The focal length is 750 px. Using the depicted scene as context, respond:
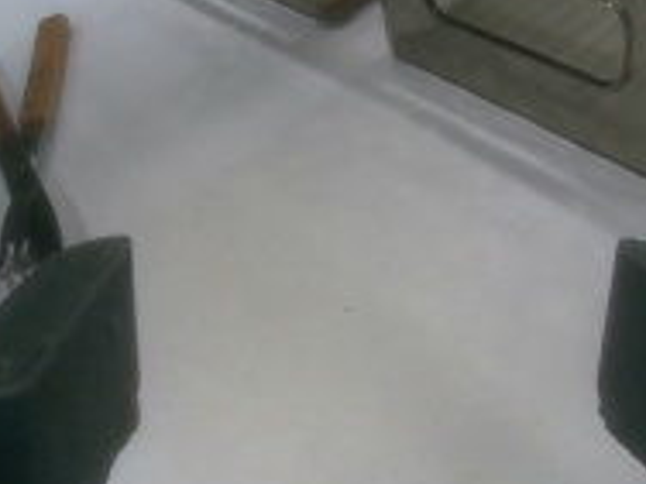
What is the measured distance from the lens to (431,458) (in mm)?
196

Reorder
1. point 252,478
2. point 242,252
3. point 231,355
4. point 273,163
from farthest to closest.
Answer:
point 273,163 → point 242,252 → point 231,355 → point 252,478

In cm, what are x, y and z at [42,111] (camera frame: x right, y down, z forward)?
(-12.7, -5.9, 33.3)

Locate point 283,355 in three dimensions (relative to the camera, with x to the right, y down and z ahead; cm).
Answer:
(-1.2, 3.4, 22.8)

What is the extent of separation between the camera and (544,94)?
9.93 inches

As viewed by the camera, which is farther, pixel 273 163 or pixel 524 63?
pixel 273 163

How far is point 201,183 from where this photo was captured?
11.42 inches

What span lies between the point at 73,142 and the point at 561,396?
0.756 feet

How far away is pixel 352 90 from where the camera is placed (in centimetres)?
30.7

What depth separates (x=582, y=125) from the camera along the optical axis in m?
0.247

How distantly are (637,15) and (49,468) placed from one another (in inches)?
7.50

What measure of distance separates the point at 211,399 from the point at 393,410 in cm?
5.5

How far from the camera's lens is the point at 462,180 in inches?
10.25

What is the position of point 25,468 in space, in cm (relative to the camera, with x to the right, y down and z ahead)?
(-2.7, 2.1, 6.8)

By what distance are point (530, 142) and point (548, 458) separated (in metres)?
0.118

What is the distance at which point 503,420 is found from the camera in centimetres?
19.9

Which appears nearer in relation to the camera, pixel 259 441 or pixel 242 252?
pixel 259 441

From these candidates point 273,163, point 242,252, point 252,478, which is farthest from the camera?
point 273,163

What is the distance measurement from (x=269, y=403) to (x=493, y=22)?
18.3 centimetres

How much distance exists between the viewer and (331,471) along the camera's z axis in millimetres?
200

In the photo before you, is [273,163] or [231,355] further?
[273,163]

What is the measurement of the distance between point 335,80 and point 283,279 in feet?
0.348

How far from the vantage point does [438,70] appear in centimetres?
29.5
